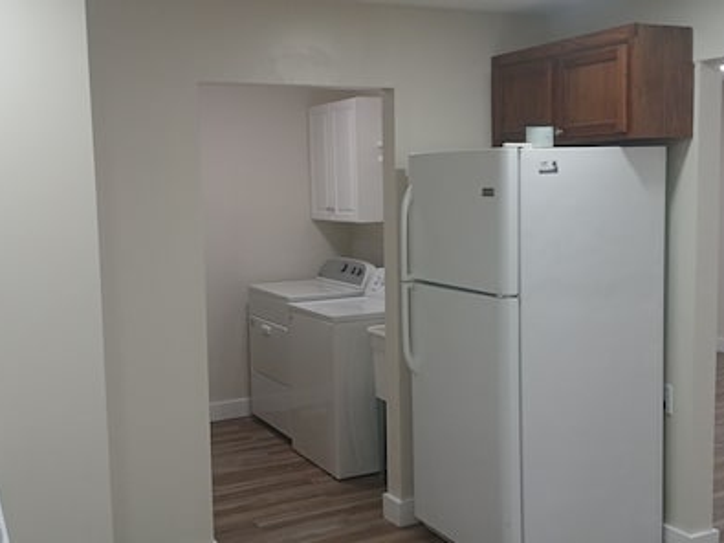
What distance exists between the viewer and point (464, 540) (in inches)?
141

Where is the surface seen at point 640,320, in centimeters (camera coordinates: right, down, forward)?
(108, 19, 345)

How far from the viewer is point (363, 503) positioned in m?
4.42

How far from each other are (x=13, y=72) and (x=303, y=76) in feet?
4.28

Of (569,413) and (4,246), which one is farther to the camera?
(569,413)

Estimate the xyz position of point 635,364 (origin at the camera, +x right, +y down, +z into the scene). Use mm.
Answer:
(1061, 360, 3455)

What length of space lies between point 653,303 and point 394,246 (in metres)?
1.16

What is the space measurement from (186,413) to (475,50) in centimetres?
202

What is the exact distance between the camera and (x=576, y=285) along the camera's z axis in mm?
3301

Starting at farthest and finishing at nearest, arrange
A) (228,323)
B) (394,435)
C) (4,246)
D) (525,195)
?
(228,323) > (394,435) > (525,195) > (4,246)

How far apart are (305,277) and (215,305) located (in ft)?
2.14

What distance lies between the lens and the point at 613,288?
11.1ft

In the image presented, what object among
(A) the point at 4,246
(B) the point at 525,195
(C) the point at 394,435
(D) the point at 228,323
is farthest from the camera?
(D) the point at 228,323

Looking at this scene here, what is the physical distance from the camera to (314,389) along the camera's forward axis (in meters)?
4.95

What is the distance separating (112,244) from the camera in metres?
3.37

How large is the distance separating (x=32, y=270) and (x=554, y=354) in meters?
1.84

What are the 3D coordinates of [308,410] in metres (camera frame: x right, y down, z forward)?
(-0.30, 0.78, 5.04)

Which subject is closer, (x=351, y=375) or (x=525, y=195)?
(x=525, y=195)

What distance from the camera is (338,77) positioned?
12.2ft

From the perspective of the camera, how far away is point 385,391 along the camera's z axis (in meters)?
4.46

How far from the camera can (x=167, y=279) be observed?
3505 mm

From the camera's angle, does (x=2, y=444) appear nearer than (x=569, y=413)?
Yes

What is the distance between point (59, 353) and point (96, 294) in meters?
0.21
